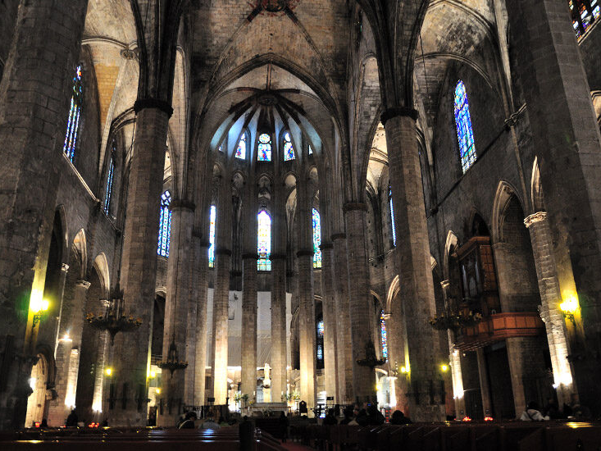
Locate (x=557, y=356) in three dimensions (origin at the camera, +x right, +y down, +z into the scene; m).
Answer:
(7.94, 4.03, 16.04)

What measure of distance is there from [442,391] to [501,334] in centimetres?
663

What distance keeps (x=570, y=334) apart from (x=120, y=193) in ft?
81.3

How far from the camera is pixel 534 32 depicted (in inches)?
336

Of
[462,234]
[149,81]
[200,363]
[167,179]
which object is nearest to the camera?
[149,81]

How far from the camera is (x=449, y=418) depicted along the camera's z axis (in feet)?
51.0

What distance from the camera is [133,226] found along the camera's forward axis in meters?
14.7

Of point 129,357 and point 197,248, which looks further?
point 197,248

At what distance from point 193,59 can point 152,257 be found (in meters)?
14.6

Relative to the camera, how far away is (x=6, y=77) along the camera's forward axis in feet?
25.7

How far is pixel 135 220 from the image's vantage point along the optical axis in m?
14.7

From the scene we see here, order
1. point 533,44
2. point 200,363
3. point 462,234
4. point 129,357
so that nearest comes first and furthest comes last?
point 533,44 → point 129,357 → point 462,234 → point 200,363

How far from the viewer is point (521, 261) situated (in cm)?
2061

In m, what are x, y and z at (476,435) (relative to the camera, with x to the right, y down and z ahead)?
(1.92, 2.28, 5.66)

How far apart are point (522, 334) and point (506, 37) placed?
10946 millimetres

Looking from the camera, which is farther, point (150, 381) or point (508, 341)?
point (150, 381)

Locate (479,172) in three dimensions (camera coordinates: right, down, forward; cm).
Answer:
(749, -222, 2178)

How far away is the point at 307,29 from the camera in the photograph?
85.8ft

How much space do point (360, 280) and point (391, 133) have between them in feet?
29.5

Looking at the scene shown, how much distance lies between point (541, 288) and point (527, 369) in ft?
13.1

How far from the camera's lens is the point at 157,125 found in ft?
53.0

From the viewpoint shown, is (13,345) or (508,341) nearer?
(13,345)

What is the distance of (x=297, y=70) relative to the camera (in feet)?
91.1
